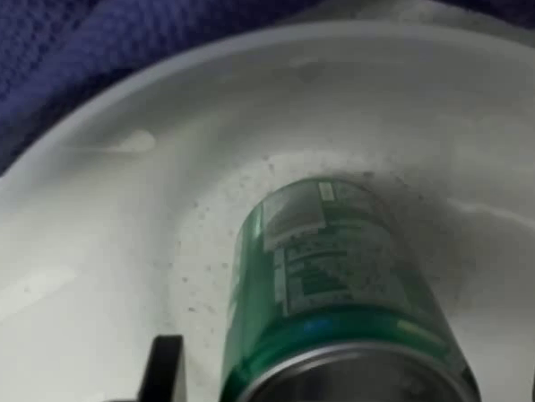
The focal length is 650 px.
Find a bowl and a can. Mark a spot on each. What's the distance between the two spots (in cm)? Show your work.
Bowl: pixel (52, 284), depth: about 20.4 cm
Can: pixel (344, 327), depth: about 13.3 cm
Gap in the image plane: about 8.0 cm
Depth gap = 20.4 - 13.3 = 7.1 cm
Total distance = sqrt(gap in the image plane^2 + depth gap^2) = sqrt(8.0^2 + 7.1^2) = 10.7 cm
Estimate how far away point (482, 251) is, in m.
0.229
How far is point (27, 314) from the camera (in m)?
0.195
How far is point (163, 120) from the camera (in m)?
0.181
